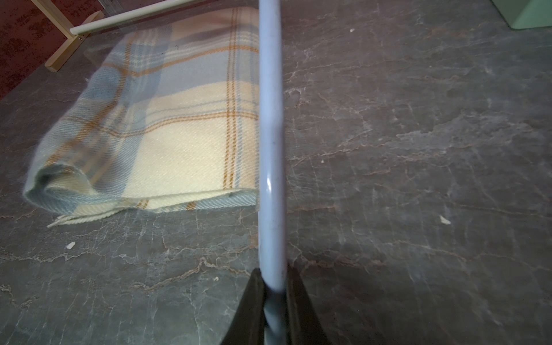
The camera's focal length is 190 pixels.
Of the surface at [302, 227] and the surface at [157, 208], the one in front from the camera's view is the surface at [302, 227].
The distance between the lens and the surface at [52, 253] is 18.8 cm.
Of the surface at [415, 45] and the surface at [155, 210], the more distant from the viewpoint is the surface at [415, 45].
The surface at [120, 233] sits 18.4 cm from the camera.
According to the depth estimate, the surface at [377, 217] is 14.6 cm from the camera.
